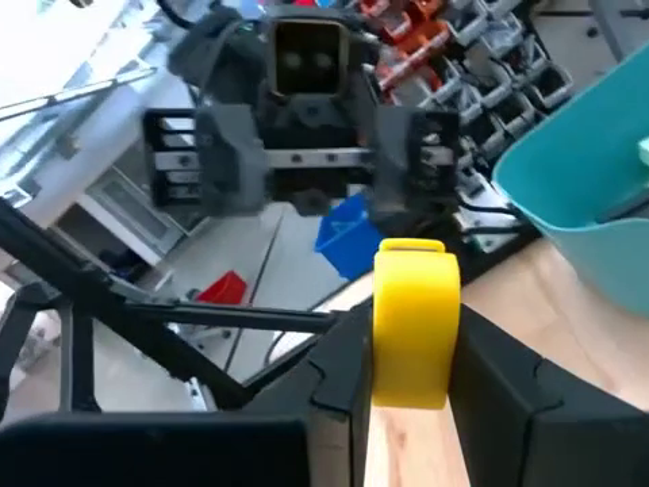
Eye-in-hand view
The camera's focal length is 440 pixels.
Query: Judging by the image, how wide do you think the yellow tape roll at <417, 271> is?
Result: 17 millimeters.
Query: The yellow tape roll at <417, 271> length?
A: 39 millimeters
B: 22 millimeters
Result: A: 39 millimeters
Query: What's the range from the camera to the yellow tape roll at <417, 271>?
A: 405 millimeters
B: 92 millimeters
C: 193 millimeters
Result: B: 92 millimeters
